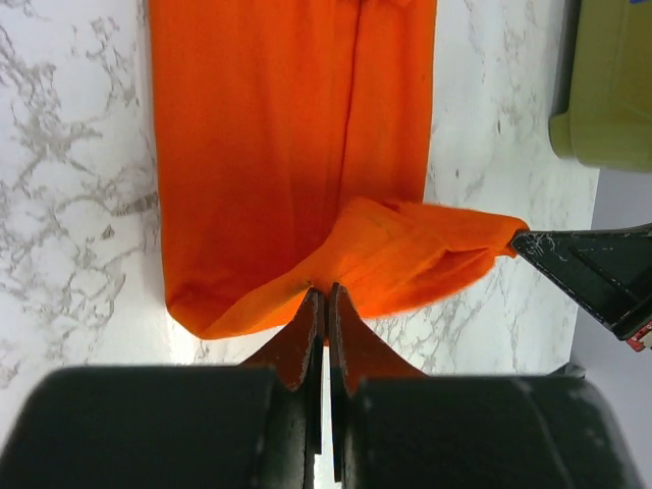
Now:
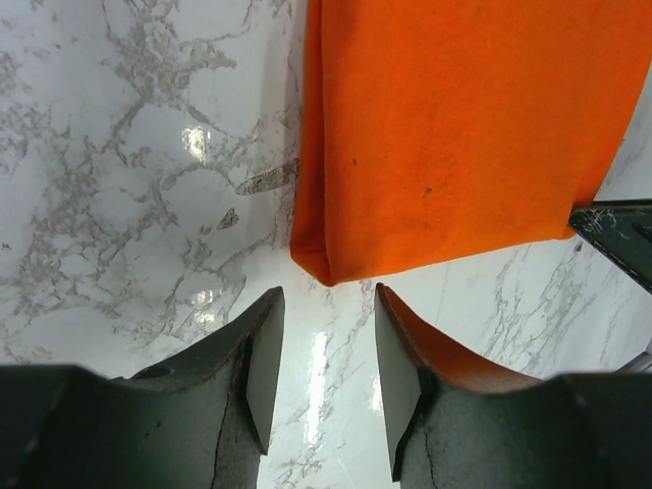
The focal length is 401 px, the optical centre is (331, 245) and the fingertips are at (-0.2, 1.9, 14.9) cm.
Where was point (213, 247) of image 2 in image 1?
[97, 252]
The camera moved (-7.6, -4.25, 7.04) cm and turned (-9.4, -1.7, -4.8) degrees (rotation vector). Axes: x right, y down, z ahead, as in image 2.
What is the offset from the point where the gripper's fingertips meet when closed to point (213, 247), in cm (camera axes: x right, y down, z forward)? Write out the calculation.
Match in image 1: (97, 252)
Lens distortion: small
With the camera's turn undone = (97, 252) rotated by (9.4, 1.7, 4.8) degrees = (112, 167)
Parallax in x = 112 − 213 = -101 px
Pixels from centre = 112 − 331 = -219 px
Depth = (focal length × move right − pixels from centre × move ahead) / parallax = (401 × (-7.6) − (-219) × 7.04) / (-101) = (-3047.6 − (-1541.76)) / (-101) = -1505.84 / (-101) = 14.9 cm
Right of the camera = (x − centre x) × depth / focal length = (213 − 331) × 14.9 / 401 = -4.4 cm
Down from the camera = (y − centre y) × depth / focal length = (247 − 245) × 14.9 / 401 = 0.1 cm
From the fingertips = (right, down, depth) − fingertips = (-4.4, 0.1, 14.9) − (-0.2, 1.9, 14.9) = (-4.2, -1.8, 0.0) cm
Between the fingers? maybe
